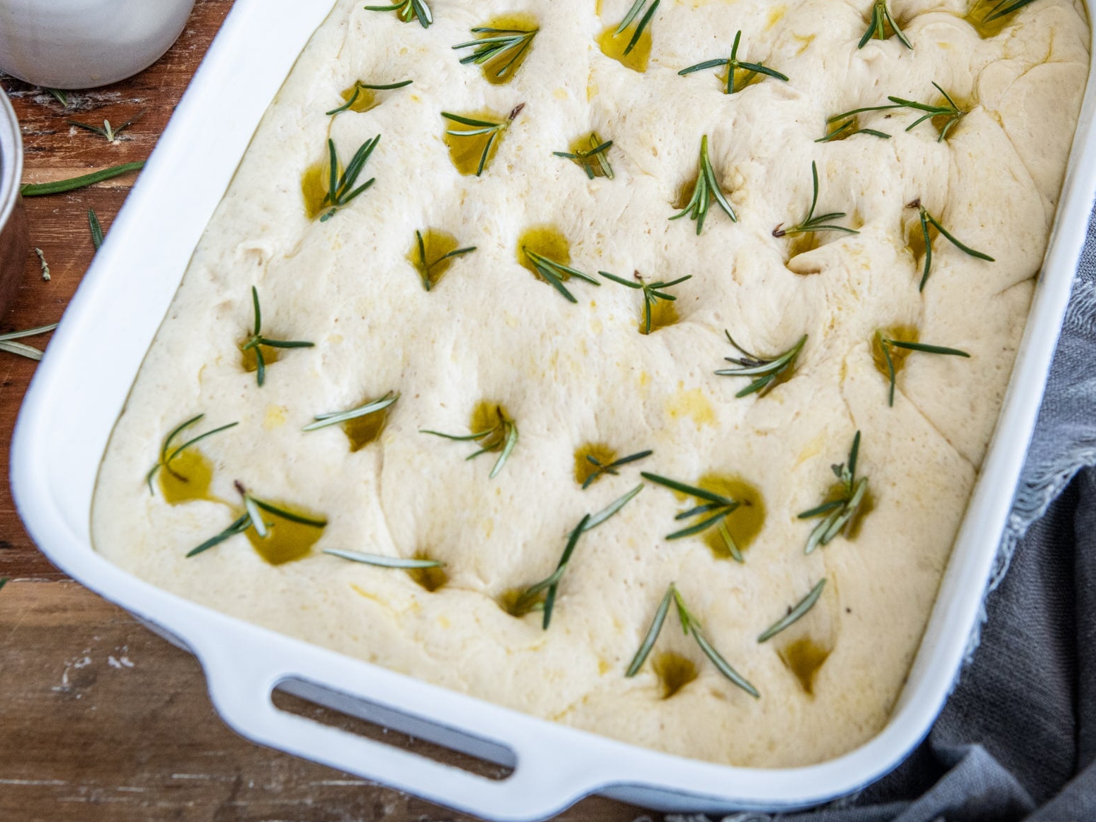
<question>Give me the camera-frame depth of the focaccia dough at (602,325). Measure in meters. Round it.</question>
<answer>about 0.48 m</answer>
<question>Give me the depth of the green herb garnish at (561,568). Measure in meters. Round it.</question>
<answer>about 0.45 m</answer>
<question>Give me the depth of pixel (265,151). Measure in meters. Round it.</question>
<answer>about 0.51 m</answer>
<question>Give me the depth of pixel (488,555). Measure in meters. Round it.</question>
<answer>about 0.46 m</answer>
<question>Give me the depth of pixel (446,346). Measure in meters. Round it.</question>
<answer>about 0.48 m</answer>
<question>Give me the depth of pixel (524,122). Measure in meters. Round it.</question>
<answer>about 0.51 m</answer>
